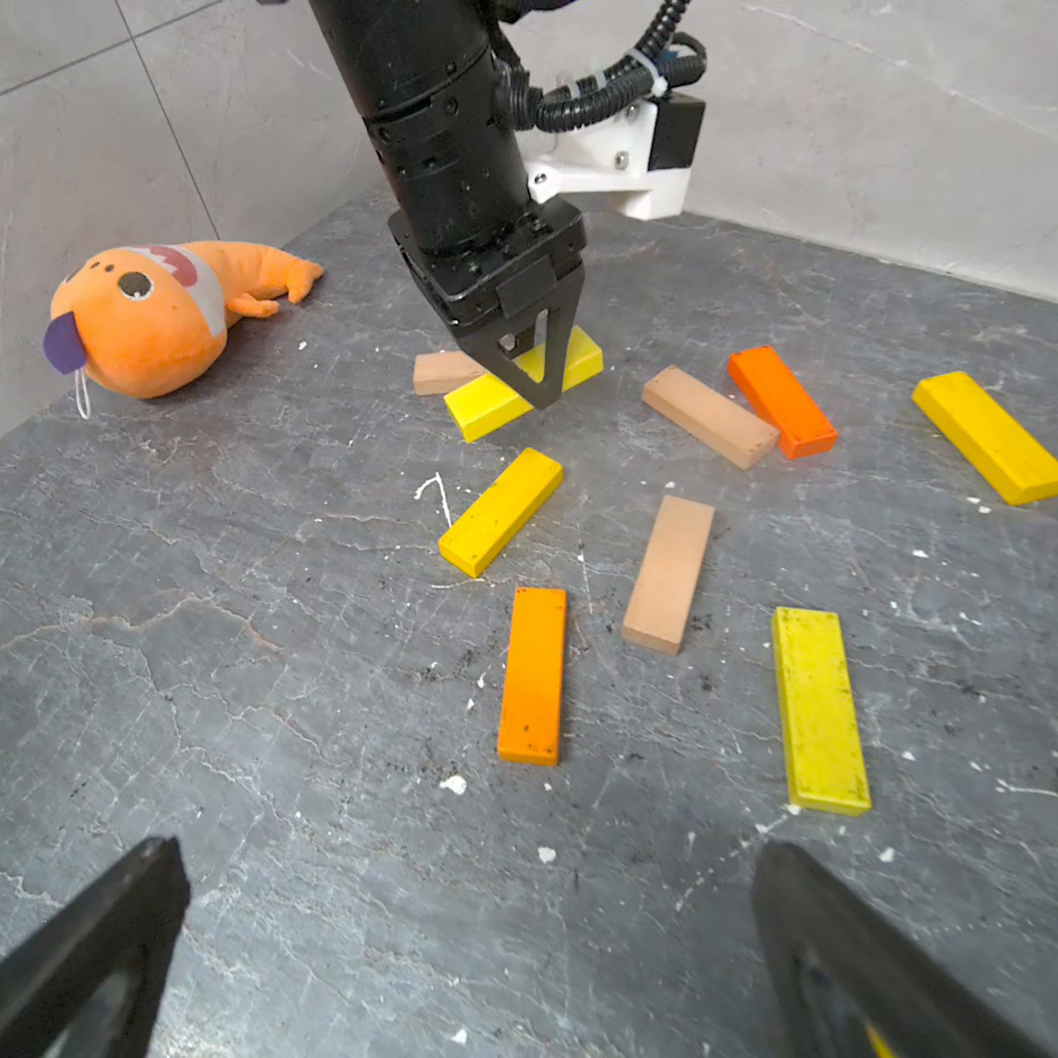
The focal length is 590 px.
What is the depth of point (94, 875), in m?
0.287
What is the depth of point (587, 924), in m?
0.251
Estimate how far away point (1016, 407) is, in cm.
38.3
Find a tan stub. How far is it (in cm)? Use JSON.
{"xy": [440, 371], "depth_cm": 45.0}
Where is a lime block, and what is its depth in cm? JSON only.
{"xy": [819, 711], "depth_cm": 27.6}
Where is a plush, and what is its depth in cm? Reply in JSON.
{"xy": [156, 316], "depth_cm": 43.5}
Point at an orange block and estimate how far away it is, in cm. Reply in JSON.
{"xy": [532, 677], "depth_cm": 30.2}
